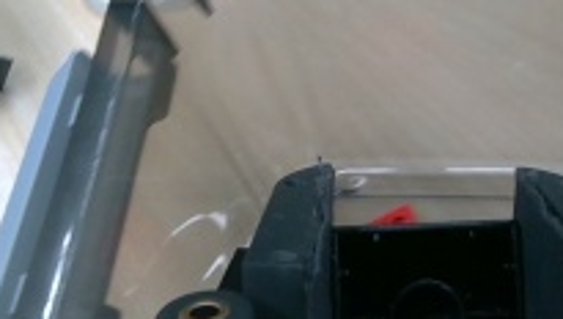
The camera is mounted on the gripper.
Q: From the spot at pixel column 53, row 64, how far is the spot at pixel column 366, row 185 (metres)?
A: 0.184 metres
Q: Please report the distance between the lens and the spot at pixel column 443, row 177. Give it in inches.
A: 10.4 inches
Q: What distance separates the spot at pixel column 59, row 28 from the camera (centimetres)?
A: 35.0 centimetres
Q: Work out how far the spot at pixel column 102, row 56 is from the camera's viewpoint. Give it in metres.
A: 0.164 metres
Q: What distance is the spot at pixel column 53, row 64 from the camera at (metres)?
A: 0.340 metres
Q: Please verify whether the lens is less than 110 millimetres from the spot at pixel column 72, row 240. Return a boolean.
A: false
